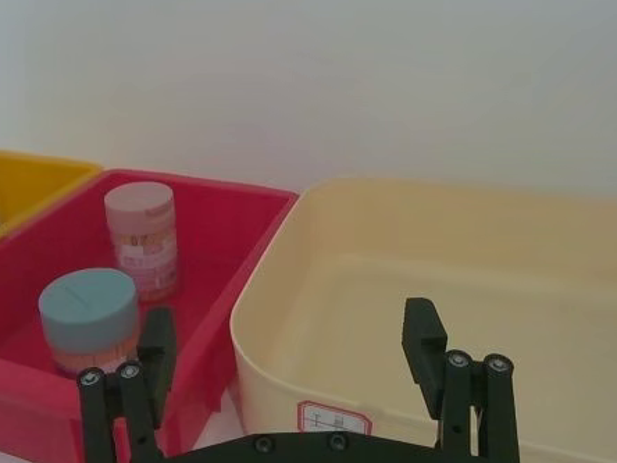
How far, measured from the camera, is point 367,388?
13.82 inches

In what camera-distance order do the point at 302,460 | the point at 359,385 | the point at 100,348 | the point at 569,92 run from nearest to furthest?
the point at 302,460 < the point at 100,348 < the point at 359,385 < the point at 569,92

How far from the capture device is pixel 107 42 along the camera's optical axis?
0.504 m

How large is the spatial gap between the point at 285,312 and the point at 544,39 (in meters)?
0.282

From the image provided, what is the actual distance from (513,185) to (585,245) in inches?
2.99

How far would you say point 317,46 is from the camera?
458 millimetres

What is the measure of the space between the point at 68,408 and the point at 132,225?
159mm

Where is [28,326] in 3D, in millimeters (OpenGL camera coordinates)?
(-198, -67, -376)

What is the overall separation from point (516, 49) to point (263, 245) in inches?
9.87

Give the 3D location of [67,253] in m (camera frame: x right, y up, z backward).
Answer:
(-0.187, -0.017, -0.412)

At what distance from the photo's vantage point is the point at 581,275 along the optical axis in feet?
1.443

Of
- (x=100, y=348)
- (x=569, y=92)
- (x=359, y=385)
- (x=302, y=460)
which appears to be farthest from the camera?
(x=569, y=92)

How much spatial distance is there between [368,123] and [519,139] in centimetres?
12.3

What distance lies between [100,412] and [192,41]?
0.413 m

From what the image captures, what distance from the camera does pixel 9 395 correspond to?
24.3 cm

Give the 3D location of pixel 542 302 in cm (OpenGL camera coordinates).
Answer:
(17.7, -5.3, -43.1)

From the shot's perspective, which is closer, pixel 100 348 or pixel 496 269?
pixel 100 348

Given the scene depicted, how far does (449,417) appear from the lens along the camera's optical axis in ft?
0.462

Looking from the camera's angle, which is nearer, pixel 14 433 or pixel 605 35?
pixel 14 433

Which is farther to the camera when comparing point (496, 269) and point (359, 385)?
point (496, 269)

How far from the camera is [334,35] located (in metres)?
0.450

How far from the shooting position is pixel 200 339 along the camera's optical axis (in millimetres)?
274

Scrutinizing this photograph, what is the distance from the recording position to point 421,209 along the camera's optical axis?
1.463 ft
